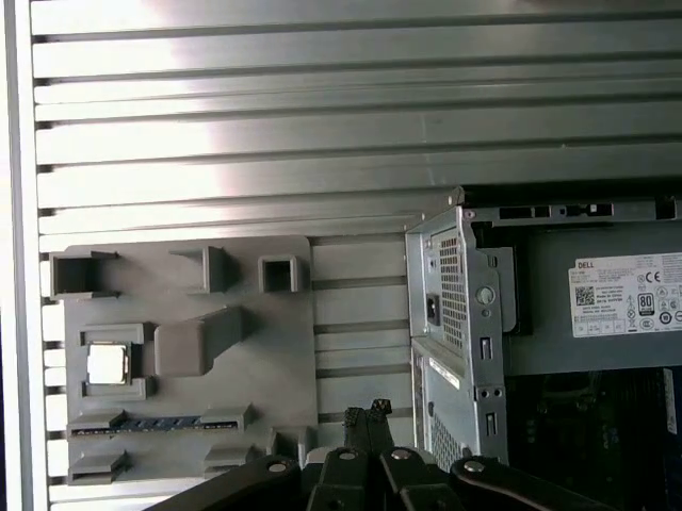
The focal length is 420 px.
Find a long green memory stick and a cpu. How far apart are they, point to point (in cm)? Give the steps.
Long green memory stick: pixel (161, 424), depth ≈ 35.6 cm
Cpu: pixel (107, 363), depth ≈ 35.6 cm
Difference across the image ≈ 6.9 cm
Depth difference = 35.6 − 35.6 = 0.0 cm
Straight-line distance = √(difference across the image² + depth difference²) = √(6.9² + 0.0²) = 6.9 cm
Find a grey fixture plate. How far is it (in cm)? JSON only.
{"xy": [255, 351], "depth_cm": 37.3}
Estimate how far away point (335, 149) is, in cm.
38.7
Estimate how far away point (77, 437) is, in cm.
34.4
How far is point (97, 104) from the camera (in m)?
0.383
